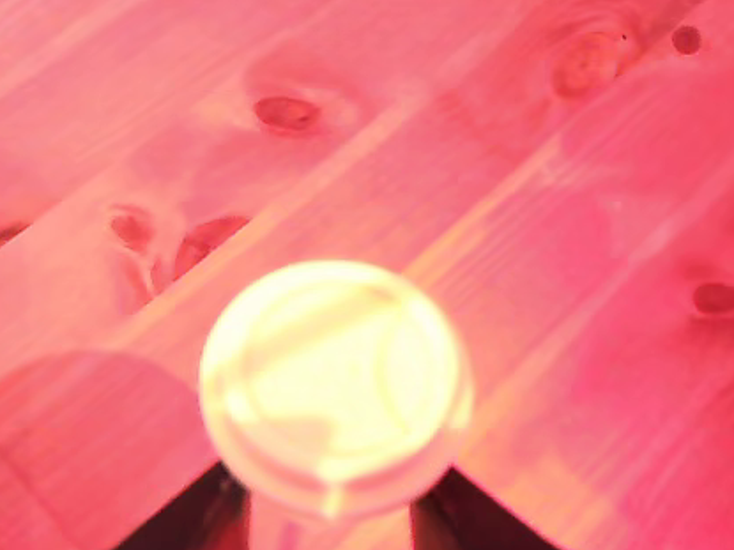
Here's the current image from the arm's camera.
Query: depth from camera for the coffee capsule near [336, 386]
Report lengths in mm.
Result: 98 mm.
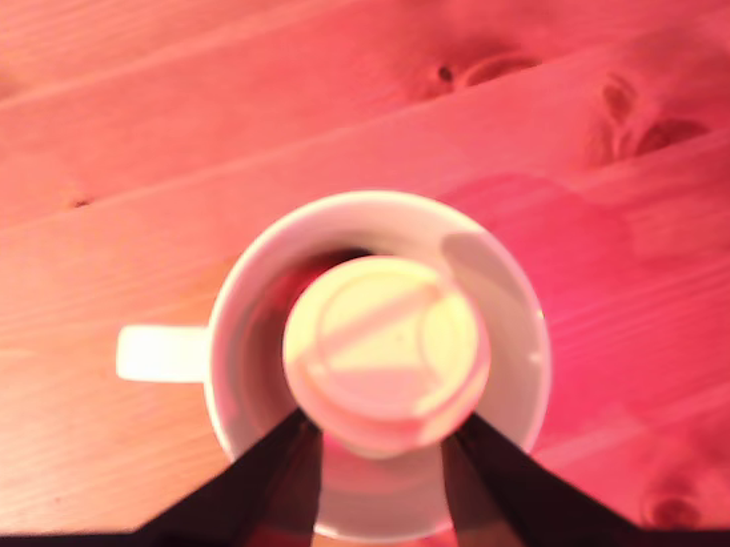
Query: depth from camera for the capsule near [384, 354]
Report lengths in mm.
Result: 99 mm.
